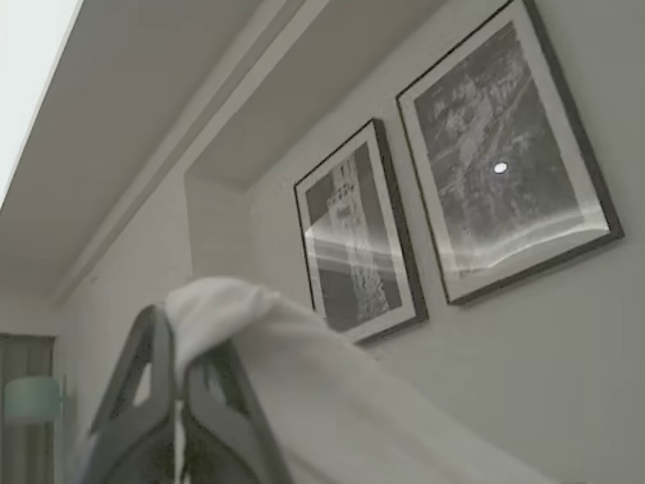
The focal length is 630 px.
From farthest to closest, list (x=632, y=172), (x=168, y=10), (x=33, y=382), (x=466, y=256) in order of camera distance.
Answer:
1. (x=33, y=382)
2. (x=168, y=10)
3. (x=466, y=256)
4. (x=632, y=172)

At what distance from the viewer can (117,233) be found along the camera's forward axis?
2831 mm

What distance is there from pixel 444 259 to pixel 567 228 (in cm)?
30.5

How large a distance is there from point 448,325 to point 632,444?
1.548ft

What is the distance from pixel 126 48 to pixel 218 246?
76.3 cm

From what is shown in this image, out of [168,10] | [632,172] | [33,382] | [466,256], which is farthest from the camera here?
[33,382]

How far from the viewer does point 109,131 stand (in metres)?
2.350

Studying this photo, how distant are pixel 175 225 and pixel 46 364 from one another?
72.95 inches

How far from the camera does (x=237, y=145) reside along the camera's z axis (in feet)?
7.298

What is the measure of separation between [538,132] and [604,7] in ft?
0.896

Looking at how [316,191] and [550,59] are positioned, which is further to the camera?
[316,191]

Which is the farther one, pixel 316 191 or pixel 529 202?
pixel 316 191

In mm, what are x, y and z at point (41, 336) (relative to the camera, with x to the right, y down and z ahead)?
(-1691, 570, 3523)

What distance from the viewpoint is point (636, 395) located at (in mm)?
1261

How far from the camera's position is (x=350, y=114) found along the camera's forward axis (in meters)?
2.044

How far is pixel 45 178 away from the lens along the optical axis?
2552mm

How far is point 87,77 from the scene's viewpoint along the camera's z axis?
2.076 meters

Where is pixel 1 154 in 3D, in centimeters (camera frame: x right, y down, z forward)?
(-137.0, -39.1, 249.1)

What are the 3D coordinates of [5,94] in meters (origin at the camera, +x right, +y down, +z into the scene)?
(-1.232, -0.594, 2.276)

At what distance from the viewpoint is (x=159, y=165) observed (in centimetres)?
244.5

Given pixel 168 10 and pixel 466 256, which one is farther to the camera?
pixel 168 10

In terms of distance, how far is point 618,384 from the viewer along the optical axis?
128.7 centimetres

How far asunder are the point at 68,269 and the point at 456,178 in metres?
2.445
